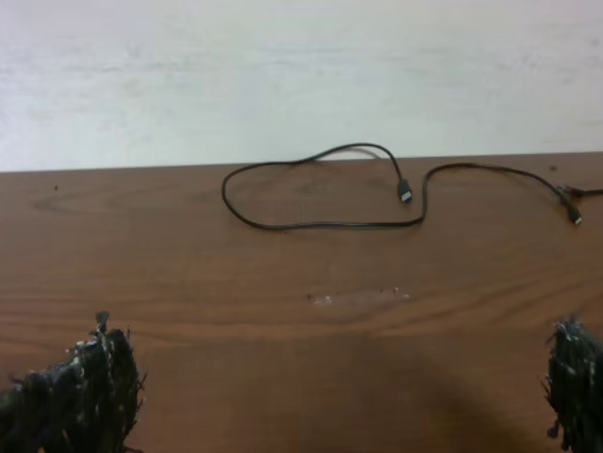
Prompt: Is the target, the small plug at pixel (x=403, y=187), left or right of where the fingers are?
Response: In this image, the small plug at pixel (x=403, y=187) sits on the gripper's right.

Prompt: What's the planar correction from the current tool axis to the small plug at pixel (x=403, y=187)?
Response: Aligning the claw with the small plug at pixel (x=403, y=187) in the end effector's frame takes 8.3 centimeters right and 10.6 centimeters down.

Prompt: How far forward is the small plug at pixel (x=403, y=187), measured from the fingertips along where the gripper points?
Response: The forward offset of the small plug at pixel (x=403, y=187) from the gripper's fingertips along the gripper's axis is 42.3 centimeters.

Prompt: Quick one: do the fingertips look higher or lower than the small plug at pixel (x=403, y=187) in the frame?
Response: In the frame, the fingertips appear lower than the small plug at pixel (x=403, y=187).

